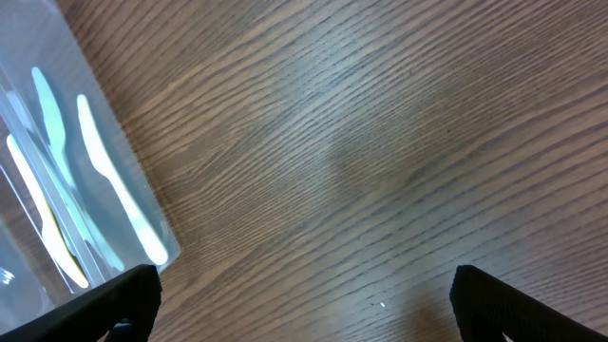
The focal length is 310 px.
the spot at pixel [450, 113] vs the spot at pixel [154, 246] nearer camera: spot at pixel [450, 113]
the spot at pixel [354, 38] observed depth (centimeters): 22.9
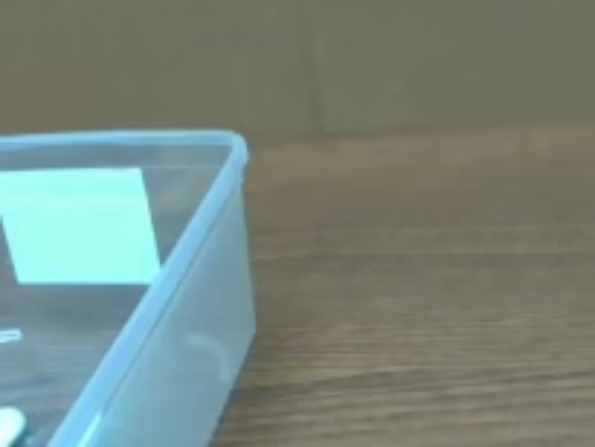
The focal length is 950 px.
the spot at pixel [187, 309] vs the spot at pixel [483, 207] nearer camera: spot at pixel [187, 309]
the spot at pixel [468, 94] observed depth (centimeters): 61.2
